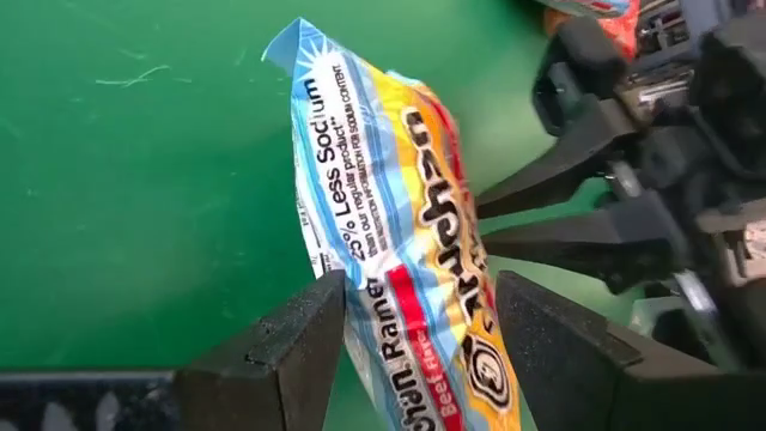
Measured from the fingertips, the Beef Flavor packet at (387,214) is 23 mm away.
